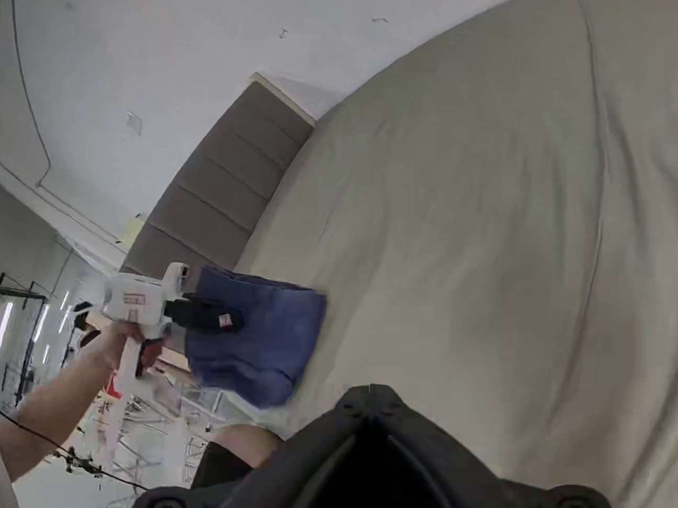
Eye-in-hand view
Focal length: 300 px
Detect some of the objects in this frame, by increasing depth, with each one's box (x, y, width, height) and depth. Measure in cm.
- blue folded cloth: [186, 266, 140, 142]; 42.8 cm
- gray upholstered headboard: [122, 82, 190, 196]; 93.0 cm

